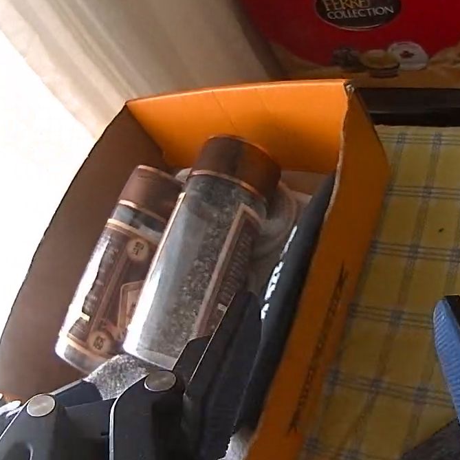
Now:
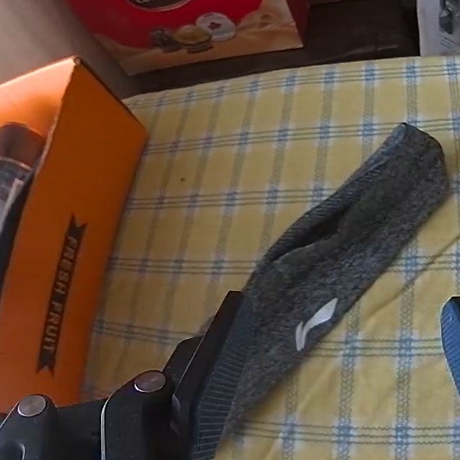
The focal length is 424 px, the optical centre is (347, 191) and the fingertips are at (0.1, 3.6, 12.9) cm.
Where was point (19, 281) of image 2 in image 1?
[299, 333]
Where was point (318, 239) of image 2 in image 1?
out of view
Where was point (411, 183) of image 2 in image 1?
out of view
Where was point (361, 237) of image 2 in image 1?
out of view
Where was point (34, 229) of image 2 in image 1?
[318, 278]
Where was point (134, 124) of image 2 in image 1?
[384, 161]
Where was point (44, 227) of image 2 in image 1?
[324, 277]
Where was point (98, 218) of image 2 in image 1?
[355, 263]
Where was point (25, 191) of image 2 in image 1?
[315, 233]
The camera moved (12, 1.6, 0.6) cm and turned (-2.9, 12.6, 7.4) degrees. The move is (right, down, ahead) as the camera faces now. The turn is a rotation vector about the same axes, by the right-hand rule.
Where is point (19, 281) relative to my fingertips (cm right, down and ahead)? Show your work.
Match in image 1: (299, 333)
Lens distortion: too large to triangulate
Estimated depth ≈ 17.2 cm
Right of the camera ≈ -17.5 cm
Down from the camera ≈ 4.8 cm
Offset = (right, down, depth) − fingertips = (-17.5, 4.8, 17.2) − (0.1, 3.6, 12.9) = (-17.6, 1.2, 4.3) cm
Between the fingers? no
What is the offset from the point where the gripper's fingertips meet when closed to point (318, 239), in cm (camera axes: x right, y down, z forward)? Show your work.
Match in image 1: out of view, so can't triangulate
Estimated depth ≈ 22.7 cm
Right of the camera = (x − centre x) × depth / focal length = (318 − 347) × 22.7 / 424 = -1.6 cm
Down from the camera = (y − centre y) × depth / focal length = (239 − 191) × 22.7 / 424 = 2.6 cm
Offset = (right, down, depth) − fingertips = (-1.6, 2.6, 22.7) − (0.1, 3.6, 12.9) = (-1.7, -1.0, 9.8) cm
Between the fingers? no
